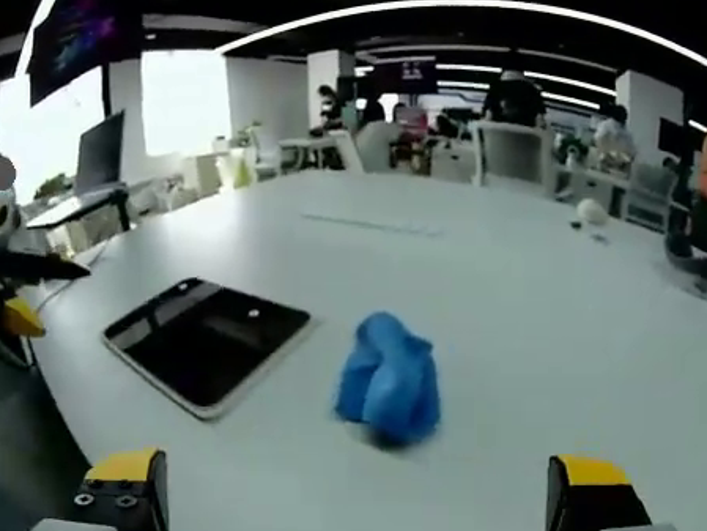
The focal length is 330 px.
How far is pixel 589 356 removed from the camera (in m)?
0.28

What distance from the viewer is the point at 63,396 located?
22.3cm

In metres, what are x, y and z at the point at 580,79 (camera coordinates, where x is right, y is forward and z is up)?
(4.014, 4.237, 3.503)

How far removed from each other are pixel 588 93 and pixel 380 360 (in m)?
6.92

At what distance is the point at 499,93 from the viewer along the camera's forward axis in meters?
2.00

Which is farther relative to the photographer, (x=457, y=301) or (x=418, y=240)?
(x=418, y=240)

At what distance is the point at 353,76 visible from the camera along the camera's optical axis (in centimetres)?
369.8

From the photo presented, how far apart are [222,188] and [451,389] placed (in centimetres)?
499.6

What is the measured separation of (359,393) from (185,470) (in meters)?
0.14

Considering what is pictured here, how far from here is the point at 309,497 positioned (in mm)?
167

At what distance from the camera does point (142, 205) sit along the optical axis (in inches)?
170.09

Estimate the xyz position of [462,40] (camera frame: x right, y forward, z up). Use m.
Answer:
(1.830, 4.489, 3.891)

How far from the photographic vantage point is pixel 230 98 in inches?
202.92

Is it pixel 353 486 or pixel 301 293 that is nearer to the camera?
pixel 353 486

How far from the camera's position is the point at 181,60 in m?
4.25

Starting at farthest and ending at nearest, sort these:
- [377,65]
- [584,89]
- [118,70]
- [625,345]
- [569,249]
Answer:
[584,89] → [118,70] → [377,65] → [569,249] → [625,345]

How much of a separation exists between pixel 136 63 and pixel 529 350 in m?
5.90

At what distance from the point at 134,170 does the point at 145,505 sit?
542.1 centimetres

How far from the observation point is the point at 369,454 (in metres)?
0.20

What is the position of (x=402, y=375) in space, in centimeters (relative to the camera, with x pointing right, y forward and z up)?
(3.5, 22.3, -7.7)

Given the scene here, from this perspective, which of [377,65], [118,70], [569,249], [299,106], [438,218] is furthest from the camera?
[299,106]

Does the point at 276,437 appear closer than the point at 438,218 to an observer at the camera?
Yes

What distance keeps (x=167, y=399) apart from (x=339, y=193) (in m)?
0.75
